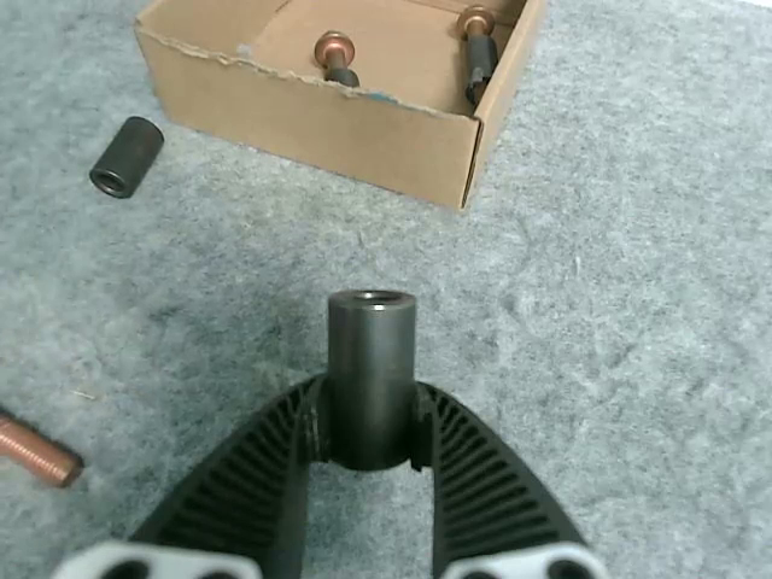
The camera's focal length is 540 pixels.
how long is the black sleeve About 1.5 inches, I think.
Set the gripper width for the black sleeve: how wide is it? I'd put it at 0.7 inches.
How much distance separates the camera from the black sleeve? The camera is 4.4 inches from the black sleeve.
